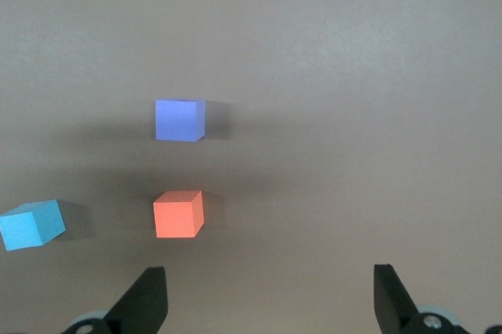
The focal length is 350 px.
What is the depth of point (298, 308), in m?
0.65
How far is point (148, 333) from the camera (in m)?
0.13
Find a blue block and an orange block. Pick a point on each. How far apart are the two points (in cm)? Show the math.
Blue block: at (31, 224), depth ~ 55.7 cm
Orange block: at (179, 217), depth ~ 55.8 cm
Offset across the image ~ 23.7 cm
Depth offset = 55.8 - 55.7 = 0.1 cm
Distance = sqrt(offset across the image**2 + depth offset**2) = sqrt(23.7**2 + 0.1**2) = 23.7 cm
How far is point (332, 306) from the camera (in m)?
0.65
